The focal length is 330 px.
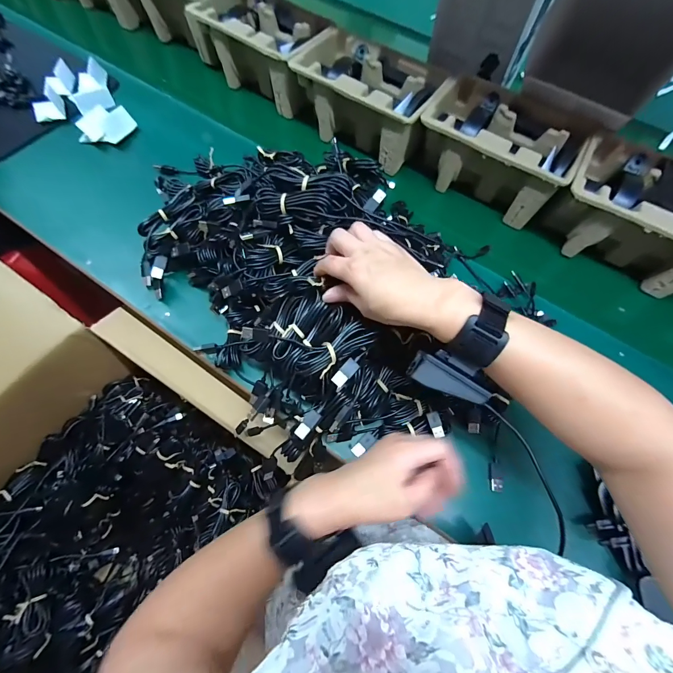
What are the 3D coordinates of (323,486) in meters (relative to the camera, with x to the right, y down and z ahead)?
(-0.011, 0.128, 0.280)

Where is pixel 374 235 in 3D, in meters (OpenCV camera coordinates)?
(0.038, -0.102, 0.332)

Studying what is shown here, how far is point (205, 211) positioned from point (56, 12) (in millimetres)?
886

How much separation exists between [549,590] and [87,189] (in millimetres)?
756

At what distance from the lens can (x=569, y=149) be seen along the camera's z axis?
0.493 m

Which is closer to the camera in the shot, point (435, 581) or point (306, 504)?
point (435, 581)

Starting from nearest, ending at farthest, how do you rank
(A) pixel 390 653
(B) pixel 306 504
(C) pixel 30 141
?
(A) pixel 390 653, (B) pixel 306 504, (C) pixel 30 141

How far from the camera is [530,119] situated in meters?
0.499

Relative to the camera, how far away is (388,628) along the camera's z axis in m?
0.185

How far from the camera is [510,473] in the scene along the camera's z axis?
0.371 meters

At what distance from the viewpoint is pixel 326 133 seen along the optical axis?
1.921 feet

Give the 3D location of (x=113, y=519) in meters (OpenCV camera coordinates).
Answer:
(-0.376, 0.309, 0.555)

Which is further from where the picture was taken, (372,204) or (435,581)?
(372,204)

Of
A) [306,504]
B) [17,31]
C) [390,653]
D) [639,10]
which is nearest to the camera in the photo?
[390,653]

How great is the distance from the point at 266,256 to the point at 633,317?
577mm

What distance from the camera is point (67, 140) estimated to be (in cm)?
56.4

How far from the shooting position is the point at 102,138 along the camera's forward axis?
0.551m

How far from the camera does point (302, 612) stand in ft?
0.621

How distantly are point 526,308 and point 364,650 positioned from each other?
0.430 m

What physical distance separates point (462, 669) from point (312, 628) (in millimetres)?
76

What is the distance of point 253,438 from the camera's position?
1.409 ft

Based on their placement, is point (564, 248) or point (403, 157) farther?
point (403, 157)

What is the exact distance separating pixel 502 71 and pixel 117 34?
844mm
